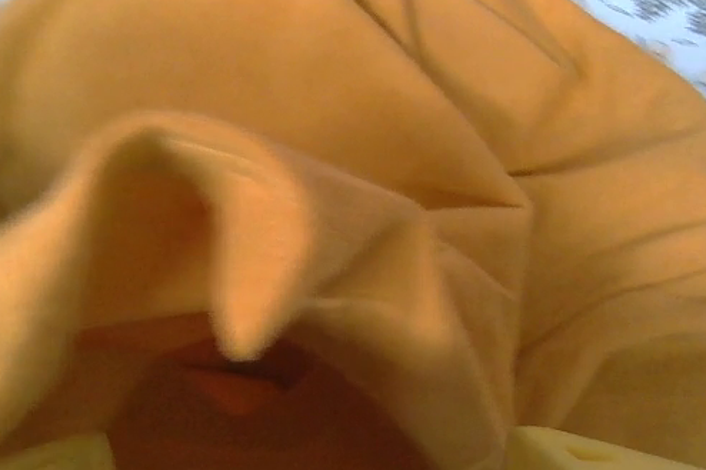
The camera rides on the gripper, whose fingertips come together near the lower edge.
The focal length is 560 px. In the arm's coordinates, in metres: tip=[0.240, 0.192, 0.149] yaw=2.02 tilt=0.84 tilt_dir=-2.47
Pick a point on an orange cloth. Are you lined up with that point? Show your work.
Orange cloth: at (329, 133)
Spot straight below the gripper: (391, 459)
Offset right in the image ≈ -0.009 m
Offset up in the image ≈ 0.114 m
Image right, in the arm's axes = (cos(yaw), sin(yaw)) = (cos(2.02), sin(2.02)) = (-0.434, 0.901)
Image up, in the arm's axes = (-sin(yaw), cos(yaw)) = (-0.901, -0.434)
Move = offset right × image right + offset up × image up = -0.009 × (-0.434, 0.901) + 0.114 × (-0.901, -0.434) = (-0.099, -0.058) m
New position = tip + move = (0.240, 0.192) + (-0.099, -0.058) = (0.141, 0.134) m
Distance to move = √((-0.099)² + (-0.058)²) = 0.115 m
Lined up (within 0.02 m)? 0.115 ≥ 0.02, so no
